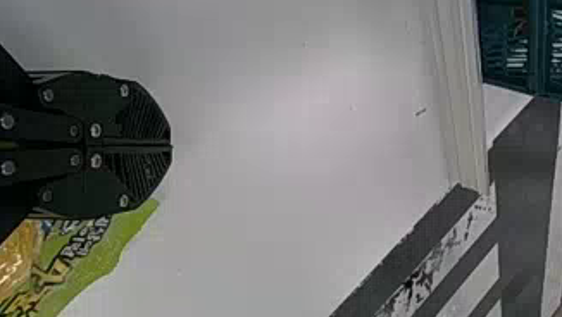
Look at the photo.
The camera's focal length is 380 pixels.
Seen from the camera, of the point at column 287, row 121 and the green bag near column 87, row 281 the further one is the point at column 287, row 121.
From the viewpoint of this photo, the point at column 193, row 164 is 24.5 cm away.
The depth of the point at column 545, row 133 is 262.5 cm.
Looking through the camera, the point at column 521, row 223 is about 302.9 cm away.
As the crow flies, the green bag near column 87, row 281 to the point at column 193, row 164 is 9.4 cm.
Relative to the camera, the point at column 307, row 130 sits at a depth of 29.2 cm.
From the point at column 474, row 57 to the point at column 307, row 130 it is 16.3 cm.
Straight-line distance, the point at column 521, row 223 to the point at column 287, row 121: 342.4 cm.
